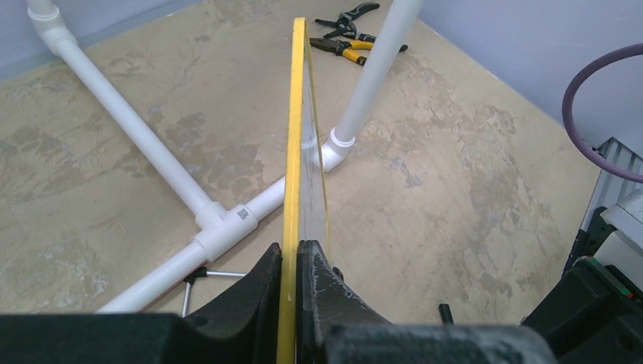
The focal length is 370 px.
Q1. In this image, which is closer: the spot at pixel 232,24 or the spot at pixel 47,133?
A1. spot at pixel 47,133

Q2. What is the distance between the camera and the spot at pixel 637,0 (m)? Leave out the unit.
A2. 0.582

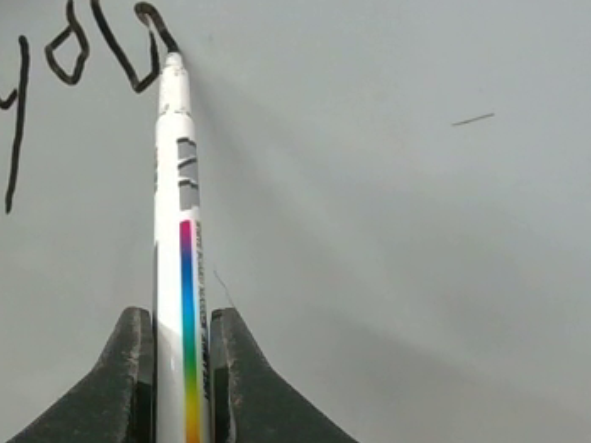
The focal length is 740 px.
Q3. What is the distance between the camera and the spot at pixel 21,218 (m)? Leave out the unit.
A3. 0.234

